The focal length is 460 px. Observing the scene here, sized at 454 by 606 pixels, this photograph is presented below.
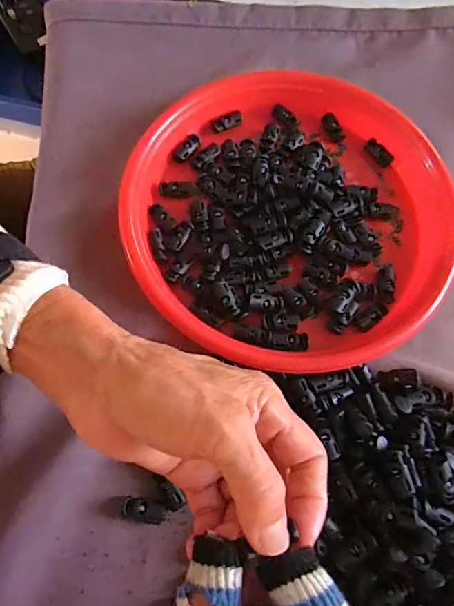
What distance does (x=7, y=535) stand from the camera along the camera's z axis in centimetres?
28.3

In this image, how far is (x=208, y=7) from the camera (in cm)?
45.0

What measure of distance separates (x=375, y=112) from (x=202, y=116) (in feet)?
0.48

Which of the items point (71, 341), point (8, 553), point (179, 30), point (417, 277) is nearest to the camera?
point (71, 341)

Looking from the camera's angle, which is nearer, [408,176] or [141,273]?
[141,273]

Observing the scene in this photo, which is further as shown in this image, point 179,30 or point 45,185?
point 179,30

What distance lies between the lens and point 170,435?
180 mm

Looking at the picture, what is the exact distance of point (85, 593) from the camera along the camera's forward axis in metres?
0.28

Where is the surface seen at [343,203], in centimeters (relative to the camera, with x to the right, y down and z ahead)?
(9.1, -7.7, 35.5)

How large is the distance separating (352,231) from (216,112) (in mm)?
157

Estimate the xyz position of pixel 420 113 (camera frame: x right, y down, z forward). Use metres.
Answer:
(0.169, -0.165, 0.398)

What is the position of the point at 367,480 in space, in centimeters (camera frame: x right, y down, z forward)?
(8.7, 11.0, 28.3)

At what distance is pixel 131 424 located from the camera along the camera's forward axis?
187 millimetres

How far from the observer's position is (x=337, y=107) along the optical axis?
395 millimetres

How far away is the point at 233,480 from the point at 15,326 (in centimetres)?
11.5

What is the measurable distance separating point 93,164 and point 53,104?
0.267 feet

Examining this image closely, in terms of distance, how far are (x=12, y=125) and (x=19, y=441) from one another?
675mm

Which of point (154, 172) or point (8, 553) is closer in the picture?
point (8, 553)

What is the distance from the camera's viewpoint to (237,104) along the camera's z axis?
15.64 inches

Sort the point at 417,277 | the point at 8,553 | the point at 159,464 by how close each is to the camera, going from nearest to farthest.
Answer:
the point at 159,464, the point at 8,553, the point at 417,277

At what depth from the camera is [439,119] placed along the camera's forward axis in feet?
1.31

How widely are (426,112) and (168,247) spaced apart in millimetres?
257

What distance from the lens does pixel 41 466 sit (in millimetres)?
294
